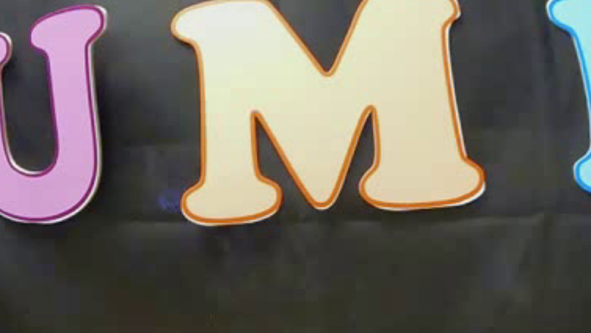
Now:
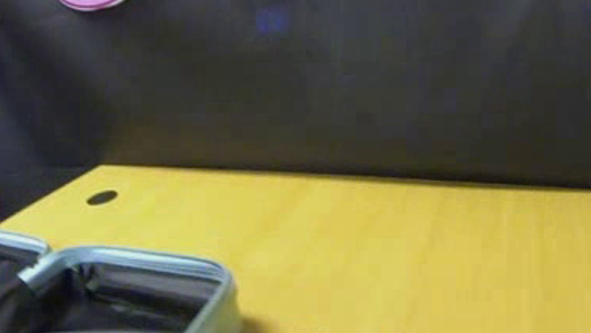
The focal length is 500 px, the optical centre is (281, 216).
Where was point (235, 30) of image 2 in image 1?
[198, 274]
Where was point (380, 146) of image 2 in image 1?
out of view
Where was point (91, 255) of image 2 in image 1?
out of view
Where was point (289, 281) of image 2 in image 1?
out of view
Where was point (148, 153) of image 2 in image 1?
out of view
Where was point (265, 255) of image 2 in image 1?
out of view
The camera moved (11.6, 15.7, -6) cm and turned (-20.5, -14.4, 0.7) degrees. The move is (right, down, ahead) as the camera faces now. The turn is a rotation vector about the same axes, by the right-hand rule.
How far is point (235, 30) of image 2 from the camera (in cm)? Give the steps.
In image 1: (198, 274)
Lens distortion: too large to triangulate
Depth by eye: about 67.4 cm
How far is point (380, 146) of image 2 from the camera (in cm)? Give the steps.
In image 1: out of view, so can't triangulate
Depth by eye: about 70.4 cm
